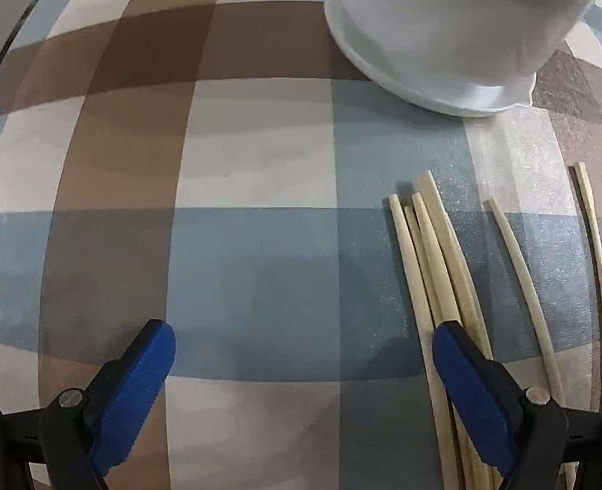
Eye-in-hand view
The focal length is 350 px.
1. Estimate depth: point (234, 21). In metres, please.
Approximately 0.155 metres.
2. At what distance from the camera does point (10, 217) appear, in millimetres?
Point (10, 217) sits about 125 millimetres away.
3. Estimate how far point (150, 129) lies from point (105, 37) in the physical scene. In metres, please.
Estimated: 0.086 metres.
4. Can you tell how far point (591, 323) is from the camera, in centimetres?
12.1 centimetres, roughly.
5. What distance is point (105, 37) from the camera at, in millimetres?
153 millimetres or so.
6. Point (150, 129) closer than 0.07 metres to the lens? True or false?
false
